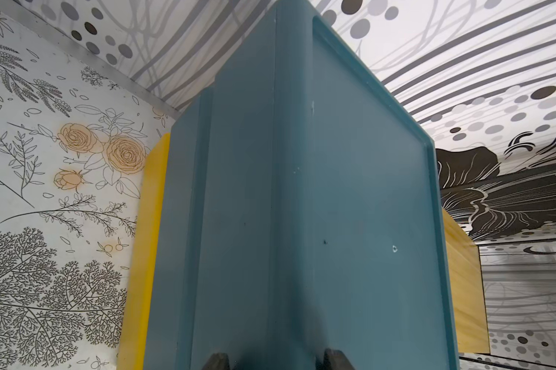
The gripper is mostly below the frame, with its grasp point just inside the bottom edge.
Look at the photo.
<question>Quick one: lateral offset from the jaws to the yellow slab at (131, 351)? Report lengths in inches. Just the number. Use signs: + is right.</question>
<answer>-4.5</answer>
<question>How far to go forward till I'm level with the yellow slab at (131, 351)? Report lengths in inches. Just the number.</question>
<answer>2.9</answer>
